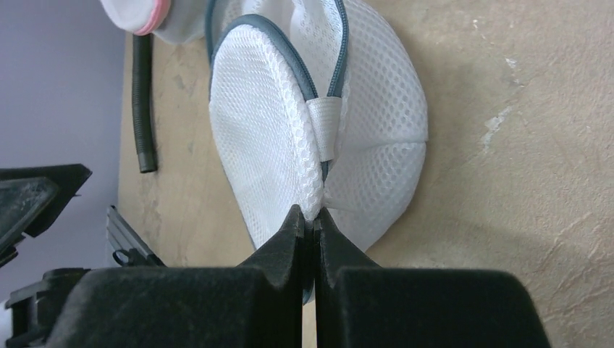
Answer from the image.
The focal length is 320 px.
From the viewpoint of this photo, the point at [198, 197] is 37.1 centimetres away.
The point at [48, 217] is at a depth of 26.5 centimetres.
The distance from the camera to the point at [142, 245] is 53.0 centimetres.
From the viewpoint of this photo, the point at [271, 101] is 15.3 centimetres away.
